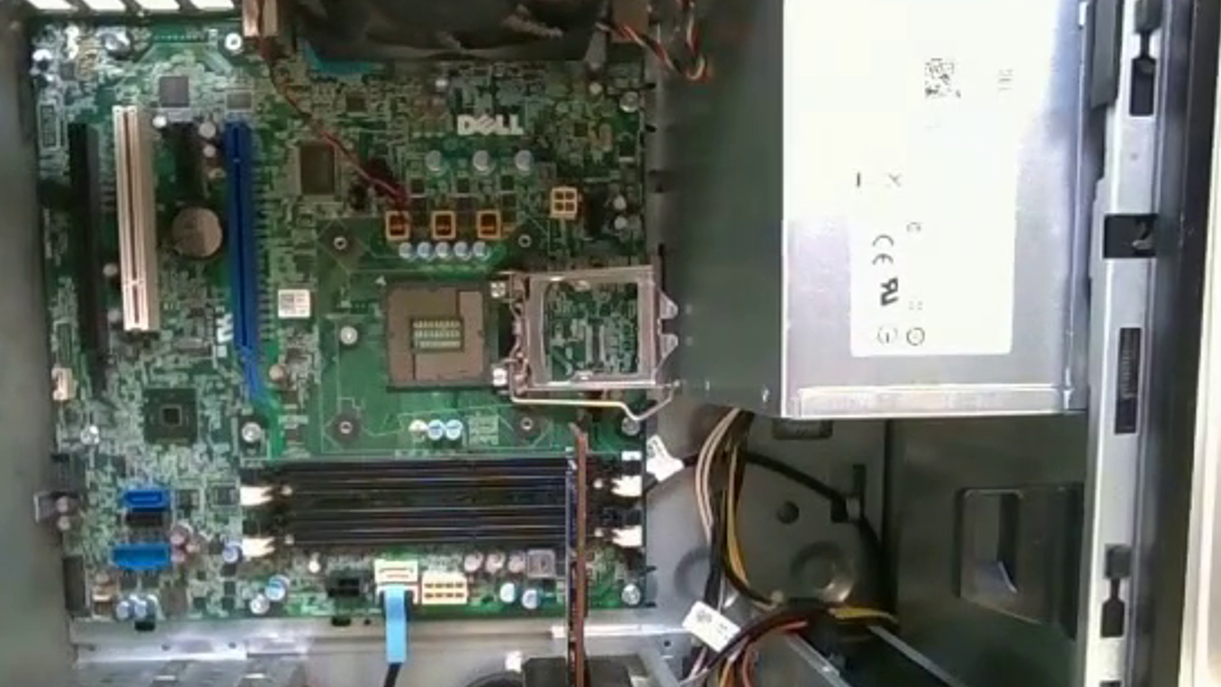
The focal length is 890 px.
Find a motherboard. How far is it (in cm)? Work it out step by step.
Position in the image: (349, 290)
Edges: (50, 324), (662, 315)
Apparent span = sqrt((662 - 50)**2 + (324 - 315)**2) = 612 px
Physical span ~ 24.8 cm
Distance = focal length * physical span / apparent span = 890 * 24.8 / 612 = 36.1 cm
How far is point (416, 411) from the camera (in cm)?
37.0
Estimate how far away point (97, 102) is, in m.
0.35
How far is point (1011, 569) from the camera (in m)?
0.24
